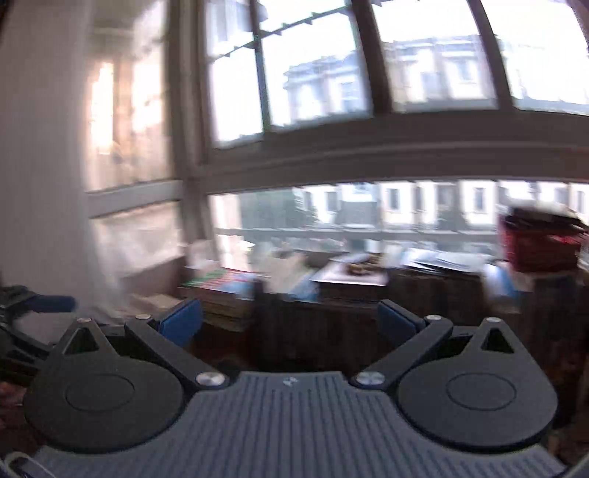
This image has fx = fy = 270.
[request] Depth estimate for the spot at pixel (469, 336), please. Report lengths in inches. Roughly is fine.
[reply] 3 inches.
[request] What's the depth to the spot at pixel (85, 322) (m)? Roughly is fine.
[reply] 0.07 metres.
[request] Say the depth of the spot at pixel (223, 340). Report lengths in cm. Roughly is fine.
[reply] 75 centimetres.
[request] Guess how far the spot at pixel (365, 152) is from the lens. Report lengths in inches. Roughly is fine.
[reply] 25 inches.
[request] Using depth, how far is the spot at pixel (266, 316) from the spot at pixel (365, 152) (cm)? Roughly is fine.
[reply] 48 centimetres.
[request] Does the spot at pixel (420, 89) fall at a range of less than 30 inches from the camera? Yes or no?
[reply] Yes.
